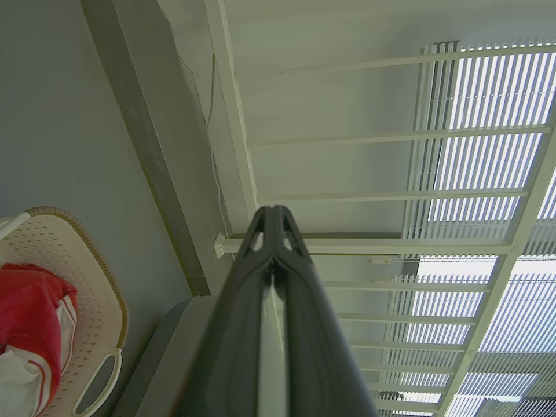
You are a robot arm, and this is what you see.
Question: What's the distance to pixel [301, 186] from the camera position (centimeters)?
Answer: 99.8 cm

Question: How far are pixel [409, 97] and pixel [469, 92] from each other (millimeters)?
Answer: 146 mm

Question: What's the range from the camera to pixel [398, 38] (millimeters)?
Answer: 773 mm

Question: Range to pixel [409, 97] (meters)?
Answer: 0.828 m

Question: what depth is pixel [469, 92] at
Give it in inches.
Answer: 29.8 in

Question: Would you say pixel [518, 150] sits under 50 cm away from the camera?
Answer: no

